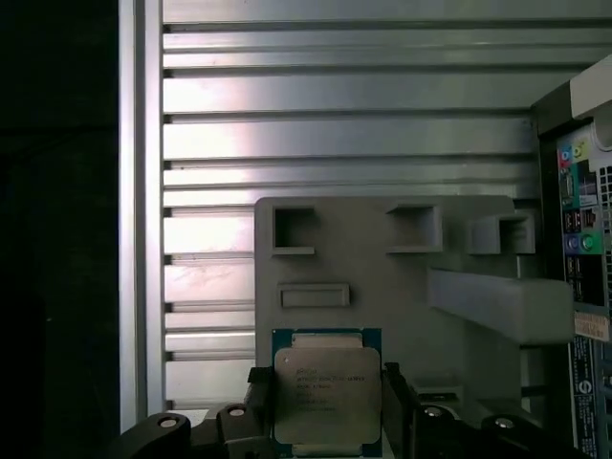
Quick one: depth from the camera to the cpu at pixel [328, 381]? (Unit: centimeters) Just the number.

14.8

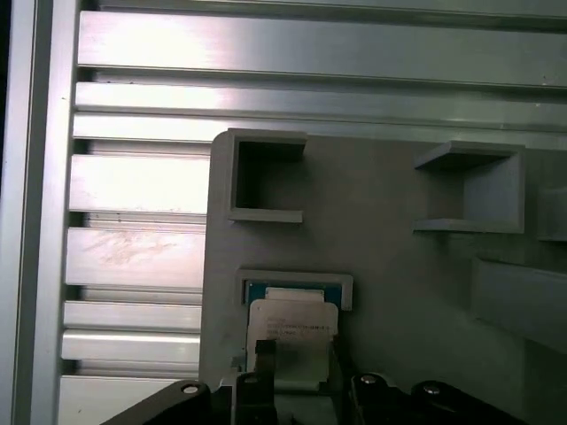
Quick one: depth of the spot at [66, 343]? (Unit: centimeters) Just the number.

18.8

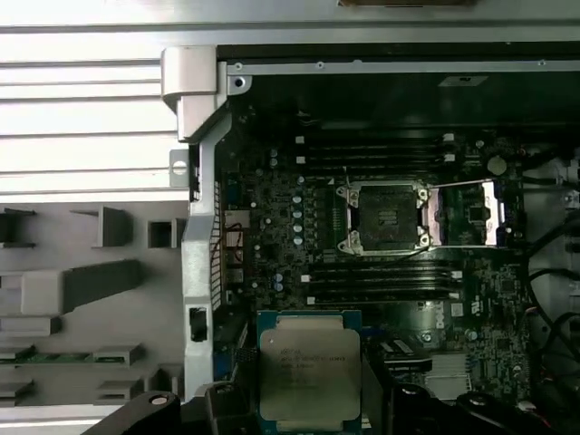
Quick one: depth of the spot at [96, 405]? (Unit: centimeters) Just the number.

36.5

